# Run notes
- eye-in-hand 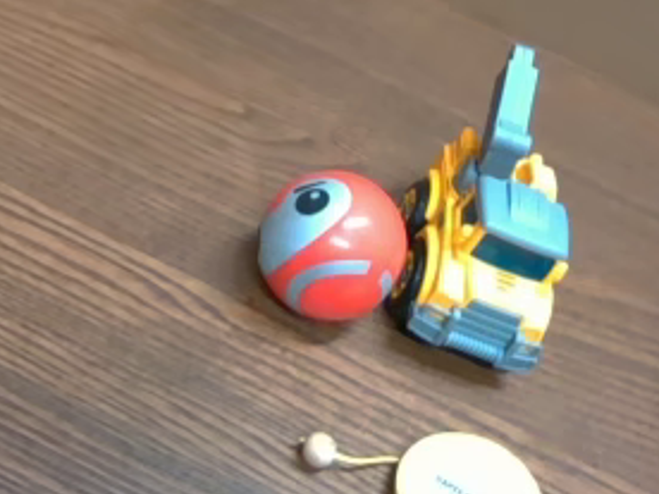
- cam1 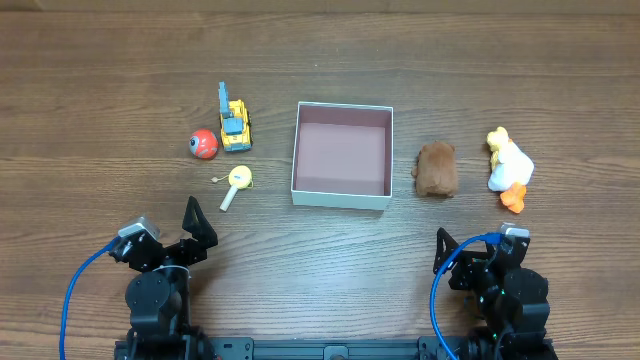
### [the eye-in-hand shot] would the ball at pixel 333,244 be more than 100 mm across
no

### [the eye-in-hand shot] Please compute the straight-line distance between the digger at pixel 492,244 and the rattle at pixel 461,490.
90 mm

